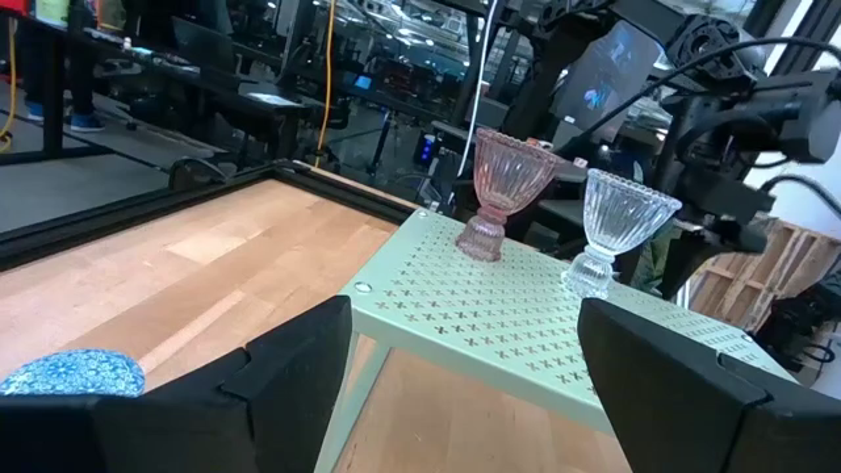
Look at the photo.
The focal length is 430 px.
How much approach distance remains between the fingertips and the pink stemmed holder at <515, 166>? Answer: 19.9 centimeters.
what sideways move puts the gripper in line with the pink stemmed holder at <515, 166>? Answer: Right by 5.3 centimeters.
